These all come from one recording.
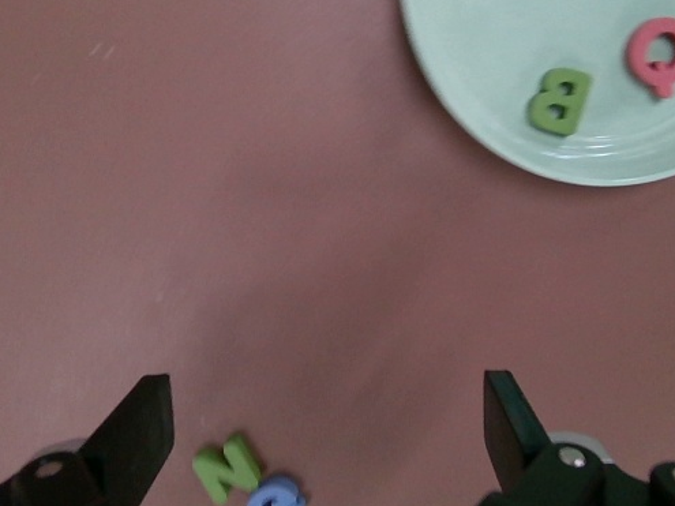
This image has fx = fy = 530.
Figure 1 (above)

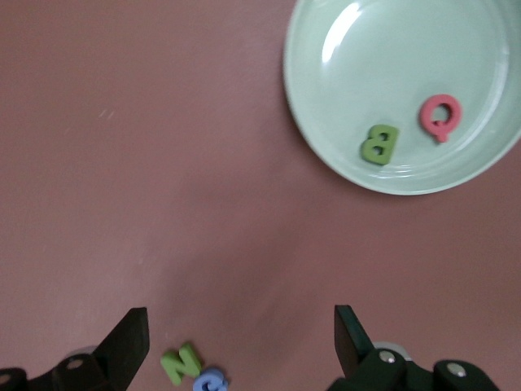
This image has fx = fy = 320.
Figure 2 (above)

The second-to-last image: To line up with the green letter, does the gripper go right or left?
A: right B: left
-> A
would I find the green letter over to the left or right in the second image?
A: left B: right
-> B
